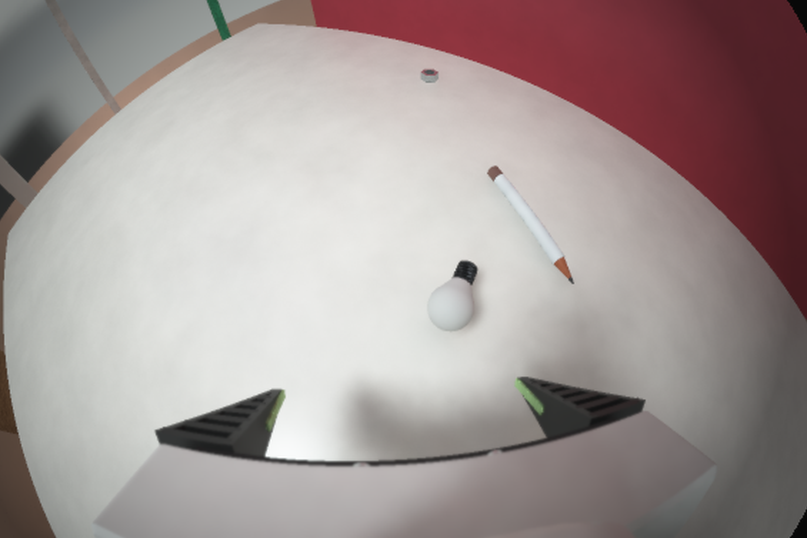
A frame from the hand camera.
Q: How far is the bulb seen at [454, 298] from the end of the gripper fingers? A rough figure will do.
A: Distance is 7 centimeters.
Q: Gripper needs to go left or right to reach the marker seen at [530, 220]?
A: I'm going with right.
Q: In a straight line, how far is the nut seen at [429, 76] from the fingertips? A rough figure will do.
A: I estimate 35 centimeters.
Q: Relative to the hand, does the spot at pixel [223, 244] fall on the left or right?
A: It's left for the spot at pixel [223, 244].
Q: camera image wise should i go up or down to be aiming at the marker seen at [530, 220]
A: Up, in the image.
